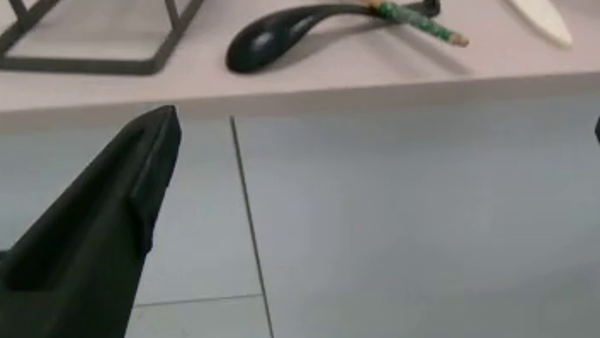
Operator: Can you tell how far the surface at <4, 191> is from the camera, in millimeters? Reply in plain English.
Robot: The surface at <4, 191> is at a depth of 415mm.
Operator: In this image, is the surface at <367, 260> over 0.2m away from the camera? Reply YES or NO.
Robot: YES
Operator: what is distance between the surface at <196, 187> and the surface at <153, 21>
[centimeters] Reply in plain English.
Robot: The segment joining the surface at <196, 187> and the surface at <153, 21> has a length of 13cm.
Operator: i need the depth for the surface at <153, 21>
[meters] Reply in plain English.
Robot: In camera coordinates, the surface at <153, 21> has a depth of 0.41m.
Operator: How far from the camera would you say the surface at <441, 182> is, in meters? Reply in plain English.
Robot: Seen from the camera, the surface at <441, 182> lies at a depth of 0.42m.
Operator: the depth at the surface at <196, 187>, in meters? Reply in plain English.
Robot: Relative to the camera, the surface at <196, 187> sits at a depth of 0.41m.
